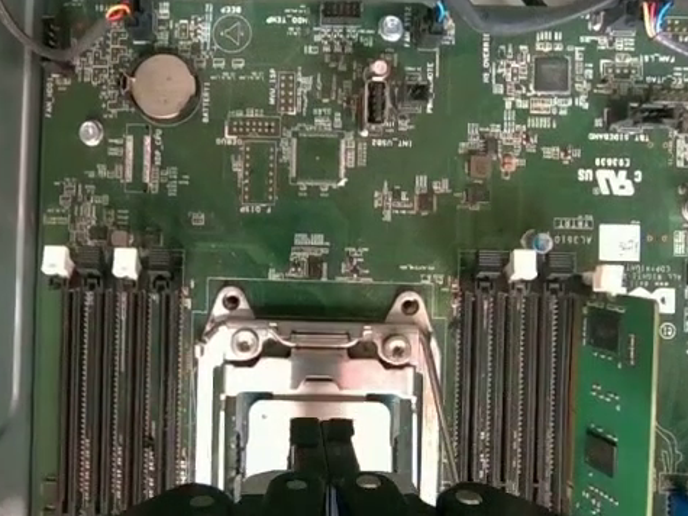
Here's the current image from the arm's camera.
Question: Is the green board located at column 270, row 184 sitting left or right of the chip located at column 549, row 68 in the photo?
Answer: left

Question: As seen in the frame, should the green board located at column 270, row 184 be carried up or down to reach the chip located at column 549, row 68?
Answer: up

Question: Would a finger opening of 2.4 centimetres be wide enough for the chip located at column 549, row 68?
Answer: yes

